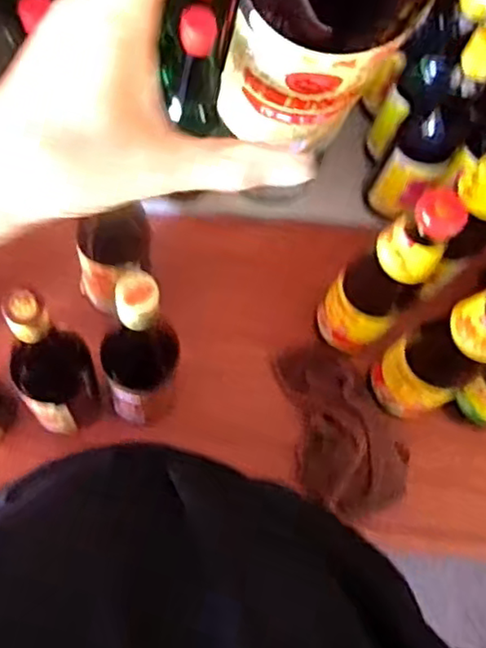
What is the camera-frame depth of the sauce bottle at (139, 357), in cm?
55.0
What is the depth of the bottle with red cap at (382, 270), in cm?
59.2
